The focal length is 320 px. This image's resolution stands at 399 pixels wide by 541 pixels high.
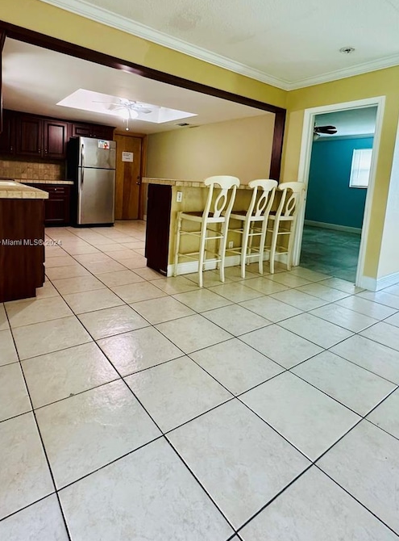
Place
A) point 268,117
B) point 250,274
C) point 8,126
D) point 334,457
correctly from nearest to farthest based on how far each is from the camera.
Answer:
point 334,457 → point 250,274 → point 268,117 → point 8,126

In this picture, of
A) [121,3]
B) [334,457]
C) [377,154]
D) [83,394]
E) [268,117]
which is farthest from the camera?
[268,117]

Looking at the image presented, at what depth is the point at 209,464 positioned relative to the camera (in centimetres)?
136

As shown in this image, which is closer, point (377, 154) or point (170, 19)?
point (170, 19)

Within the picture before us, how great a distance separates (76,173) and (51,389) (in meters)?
5.58

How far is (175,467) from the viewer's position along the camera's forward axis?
52.8 inches

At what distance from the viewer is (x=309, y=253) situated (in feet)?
18.2

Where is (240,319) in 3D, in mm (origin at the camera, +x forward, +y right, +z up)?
(2691, 345, -390)

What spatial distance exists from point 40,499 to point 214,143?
19.6ft

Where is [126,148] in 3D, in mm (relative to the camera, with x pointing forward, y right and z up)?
(7943, -1812, 3097)

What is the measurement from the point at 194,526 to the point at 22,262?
2380 millimetres

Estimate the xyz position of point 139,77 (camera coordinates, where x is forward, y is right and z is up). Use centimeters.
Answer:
(362, -70, 226)

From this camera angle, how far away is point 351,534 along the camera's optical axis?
1.11 m

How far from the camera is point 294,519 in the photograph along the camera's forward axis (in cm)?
116

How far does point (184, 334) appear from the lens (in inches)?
94.0

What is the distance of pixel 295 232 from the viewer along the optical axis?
4412 mm

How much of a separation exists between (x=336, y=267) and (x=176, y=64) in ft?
11.1

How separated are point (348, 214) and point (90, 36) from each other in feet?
24.1

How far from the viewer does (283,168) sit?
4460mm

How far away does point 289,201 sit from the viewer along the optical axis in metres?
4.12

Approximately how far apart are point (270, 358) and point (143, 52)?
2.99m

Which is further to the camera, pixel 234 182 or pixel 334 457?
pixel 234 182

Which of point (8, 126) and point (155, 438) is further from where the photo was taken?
point (8, 126)
